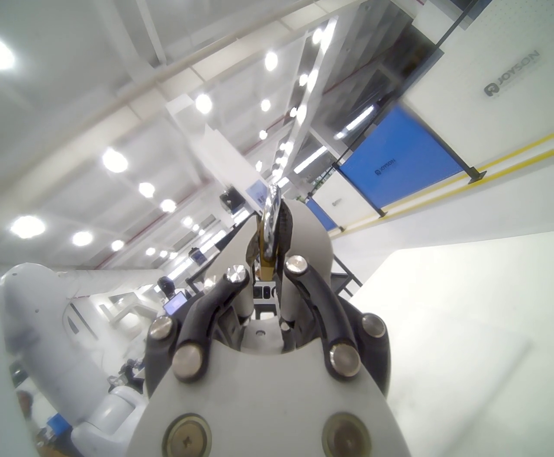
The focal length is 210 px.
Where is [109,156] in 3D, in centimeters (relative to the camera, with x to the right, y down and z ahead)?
(-187.3, -71.8, 231.3)

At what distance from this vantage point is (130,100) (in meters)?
2.01

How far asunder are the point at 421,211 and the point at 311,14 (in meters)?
2.76

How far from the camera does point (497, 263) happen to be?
343 millimetres

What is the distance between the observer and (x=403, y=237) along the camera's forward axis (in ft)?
7.25

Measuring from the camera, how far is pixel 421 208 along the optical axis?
236.8 centimetres

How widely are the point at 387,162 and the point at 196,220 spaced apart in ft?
13.95

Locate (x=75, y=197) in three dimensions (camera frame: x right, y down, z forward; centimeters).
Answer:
(-247.5, -26.9, 249.1)

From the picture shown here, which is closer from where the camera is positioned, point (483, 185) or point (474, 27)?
point (474, 27)

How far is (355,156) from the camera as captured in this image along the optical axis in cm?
288.1

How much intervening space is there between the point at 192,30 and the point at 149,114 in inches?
41.59

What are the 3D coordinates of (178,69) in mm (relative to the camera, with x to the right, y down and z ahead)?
(-992, -1587, 2131)

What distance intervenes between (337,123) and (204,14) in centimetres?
388.3

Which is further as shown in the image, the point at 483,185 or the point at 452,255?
the point at 483,185

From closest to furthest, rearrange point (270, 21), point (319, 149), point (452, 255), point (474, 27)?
point (452, 255) → point (474, 27) → point (270, 21) → point (319, 149)

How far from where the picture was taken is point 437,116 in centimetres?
179.7

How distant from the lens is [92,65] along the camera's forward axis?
67.98 inches

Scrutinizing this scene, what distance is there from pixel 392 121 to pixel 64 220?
4202 millimetres

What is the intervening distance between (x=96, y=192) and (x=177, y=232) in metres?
2.42

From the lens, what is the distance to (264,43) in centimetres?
233.1

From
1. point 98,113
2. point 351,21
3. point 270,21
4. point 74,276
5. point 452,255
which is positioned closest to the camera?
point 452,255

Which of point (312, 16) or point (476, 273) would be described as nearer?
point (476, 273)

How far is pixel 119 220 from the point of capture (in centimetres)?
340.8
